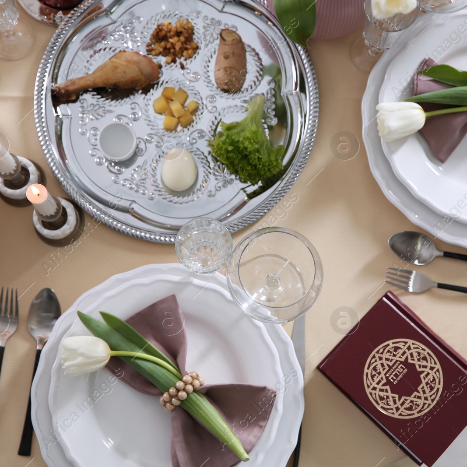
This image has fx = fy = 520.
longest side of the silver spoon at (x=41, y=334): 193 millimeters.
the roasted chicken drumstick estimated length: 133 millimeters.
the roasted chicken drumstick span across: 36 millimeters.
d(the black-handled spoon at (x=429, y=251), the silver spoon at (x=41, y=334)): 460 millimeters.
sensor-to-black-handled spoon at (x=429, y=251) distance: 617 millimeters.
